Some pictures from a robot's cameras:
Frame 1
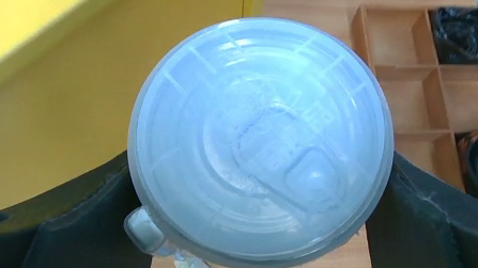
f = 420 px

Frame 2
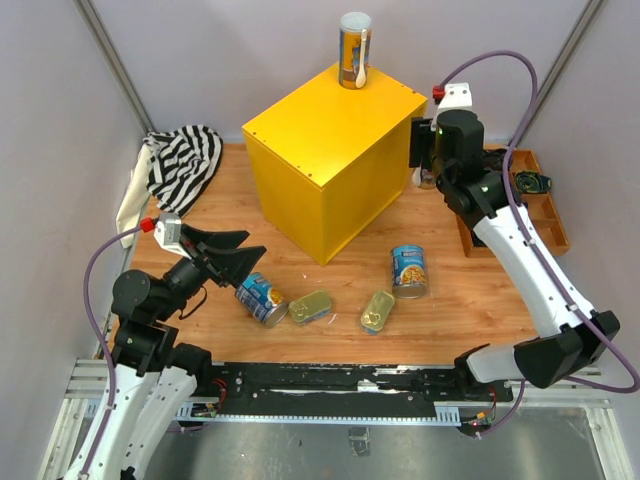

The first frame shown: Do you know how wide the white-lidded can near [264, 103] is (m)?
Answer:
~0.065 m
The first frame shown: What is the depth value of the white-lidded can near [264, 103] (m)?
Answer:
~0.102 m
